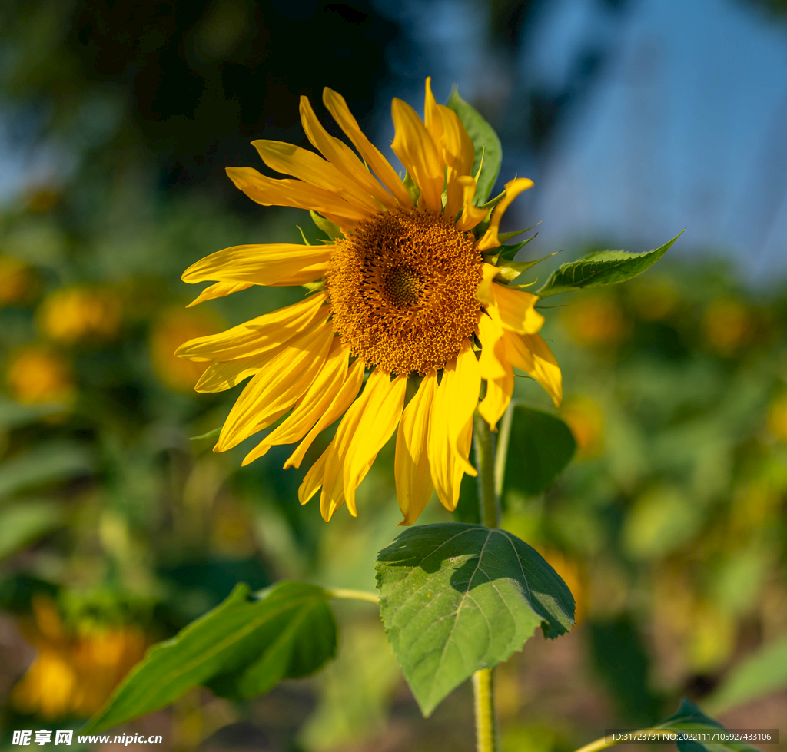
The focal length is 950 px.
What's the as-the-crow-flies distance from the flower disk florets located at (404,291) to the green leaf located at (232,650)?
17.3 centimetres

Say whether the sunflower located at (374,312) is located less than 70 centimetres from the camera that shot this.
Yes

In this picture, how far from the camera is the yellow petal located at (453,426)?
34.8 centimetres

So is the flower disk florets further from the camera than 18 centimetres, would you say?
Yes

